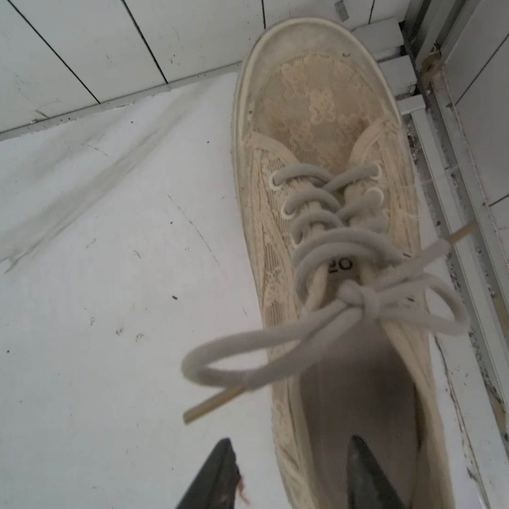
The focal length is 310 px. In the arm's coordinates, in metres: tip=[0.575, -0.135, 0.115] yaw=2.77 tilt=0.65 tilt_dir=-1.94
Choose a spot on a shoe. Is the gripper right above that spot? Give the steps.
Shoe: at (320, 152)
Spot straight below the gripper: (289, 436)
Gap right in the picture ≈ 0.013 m
Gap up in the picture ≈ 0.117 m
Picture right, in the arm's axes = (cos(yaw), sin(yaw)) = (cos(2.77), sin(2.77)) = (-0.932, 0.363)
Picture up, in the arm's axes = (-sin(yaw), cos(yaw)) = (-0.363, -0.932)
Move = gap right × picture right + gap up × picture up = 0.013 × (-0.932, 0.363) + 0.117 × (-0.363, -0.932) = (-0.055, -0.104) m
Goal = tip + move = (0.575, -0.135) + (-0.055, -0.104) = (0.520, -0.239) m
Distance to move = √((-0.055)² + (-0.104)²) = 0.118 m
Lined up (within 0.02 m)? 0.118 ≥ 0.02, so no
